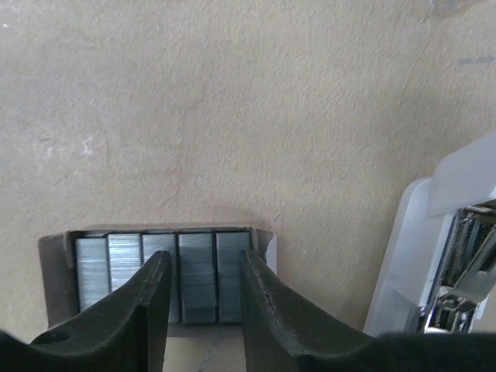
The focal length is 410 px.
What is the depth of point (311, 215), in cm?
15.7
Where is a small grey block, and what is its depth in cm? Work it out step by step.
Location: (90, 246)
Edges: (77, 274), (108, 272)
Size in the image = √((108 − 77)² + (274 − 272)²) = 31 px
Real size ≈ 1.2 cm
Depth = focal length × real size / size in the image = 410 × 1.2 / 31 = 15.9 cm
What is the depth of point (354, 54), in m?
0.149
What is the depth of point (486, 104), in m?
0.150
